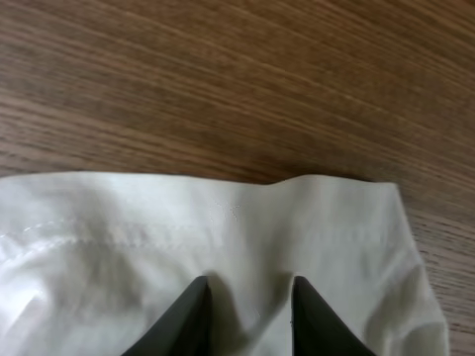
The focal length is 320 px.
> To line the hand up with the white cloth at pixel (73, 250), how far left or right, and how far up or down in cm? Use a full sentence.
Relative to where the gripper currently aims, the white cloth at pixel (73, 250) lies 5.0 cm left and 1.4 cm up.
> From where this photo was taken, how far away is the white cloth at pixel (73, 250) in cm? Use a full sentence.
The white cloth at pixel (73, 250) has a depth from the camera of 9.1 cm.
